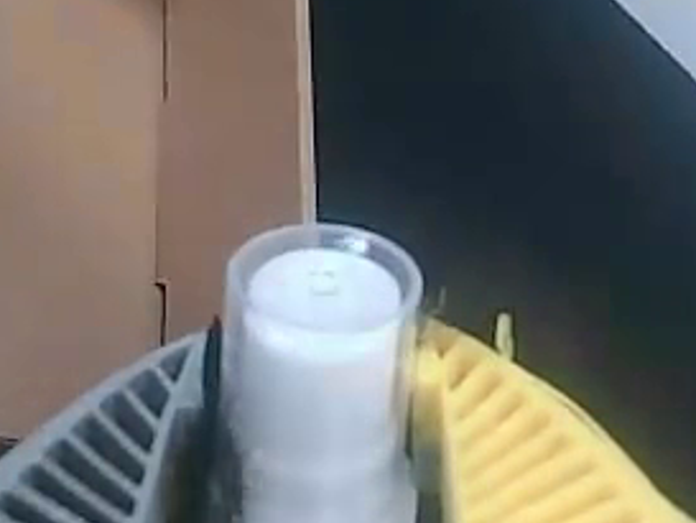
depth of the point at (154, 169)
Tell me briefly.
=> Estimated at 31.7 centimetres.
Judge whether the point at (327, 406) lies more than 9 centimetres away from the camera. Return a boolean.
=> True
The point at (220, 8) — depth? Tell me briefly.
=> Depth: 32.0 centimetres.
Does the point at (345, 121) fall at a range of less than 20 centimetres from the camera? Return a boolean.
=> False
